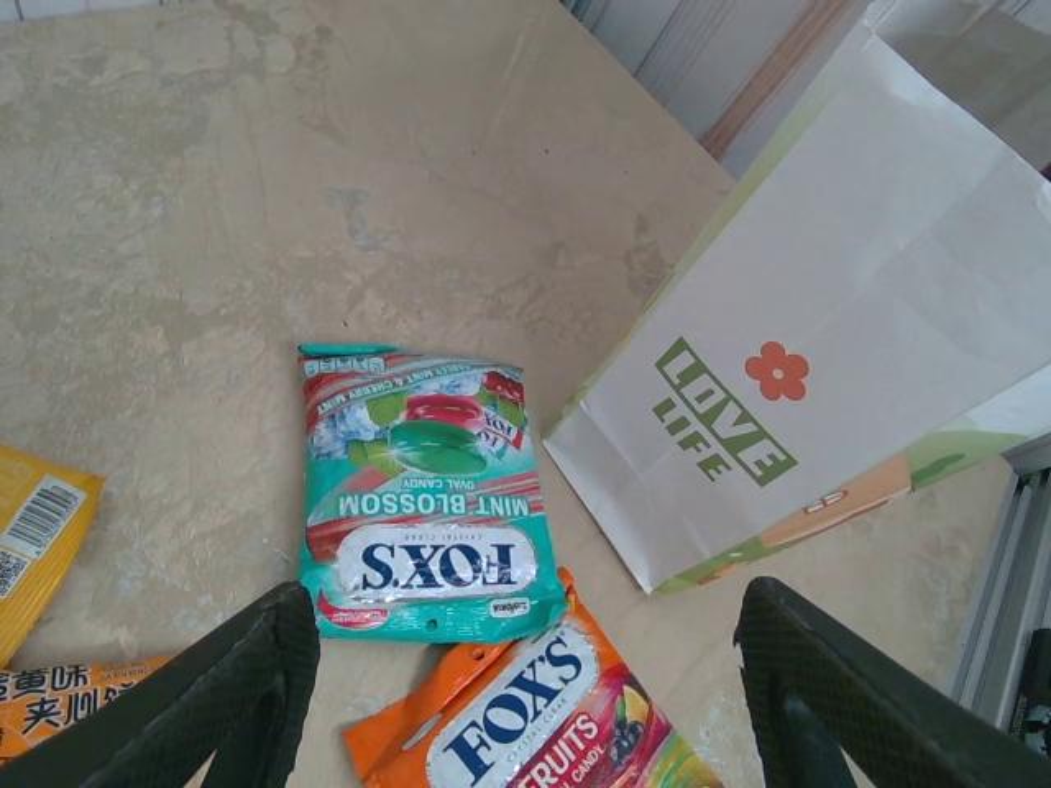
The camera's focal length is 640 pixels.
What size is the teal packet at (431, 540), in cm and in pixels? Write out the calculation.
True size ≈ 14.7 cm
Opposite edges: (431, 357), (431, 641)
Apparent size = 641 − 357 = 284 px
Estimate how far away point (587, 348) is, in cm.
44.6
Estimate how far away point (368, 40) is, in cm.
51.0
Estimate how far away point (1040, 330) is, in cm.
18.9
